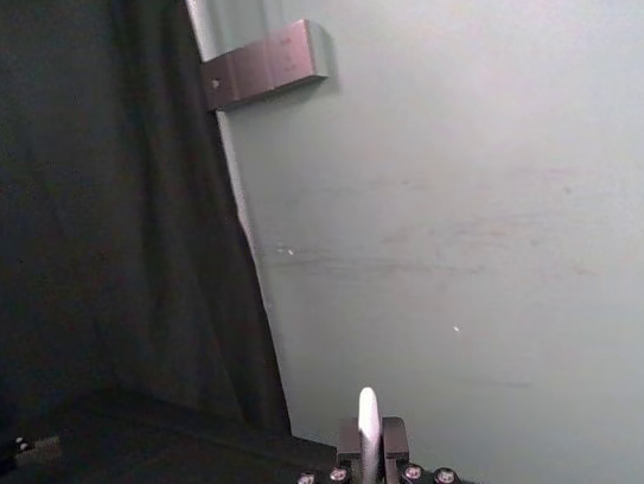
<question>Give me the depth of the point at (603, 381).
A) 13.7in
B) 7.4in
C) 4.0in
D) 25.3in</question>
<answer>D) 25.3in</answer>
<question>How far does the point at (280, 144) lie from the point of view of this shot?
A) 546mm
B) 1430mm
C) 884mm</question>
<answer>C) 884mm</answer>
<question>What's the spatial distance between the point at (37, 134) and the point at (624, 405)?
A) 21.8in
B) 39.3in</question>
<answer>B) 39.3in</answer>
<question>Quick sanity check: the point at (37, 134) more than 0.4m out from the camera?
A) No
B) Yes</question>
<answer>B) Yes</answer>
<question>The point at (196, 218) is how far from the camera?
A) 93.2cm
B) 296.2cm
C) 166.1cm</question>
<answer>A) 93.2cm</answer>
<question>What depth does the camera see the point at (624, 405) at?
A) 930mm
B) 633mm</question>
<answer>B) 633mm</answer>
